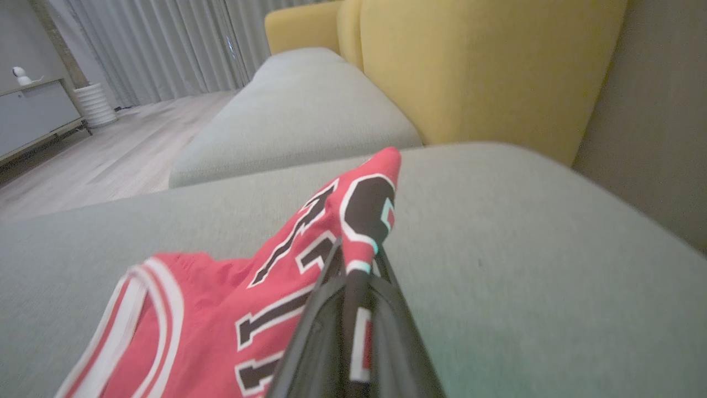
What margin of depth does the point at column 99, row 158 have over the point at column 613, row 236?
=> About 153 cm
whether the point at column 233, row 55 is farther from the viewer than the point at column 314, row 40
(yes/no)
=> Yes
Tell me whether the point at column 152, row 129 is closer to the camera than the point at column 596, row 97. (yes/no)
=> No
From this vantage point, how far off is the point at column 564, row 72?
=> About 44 cm
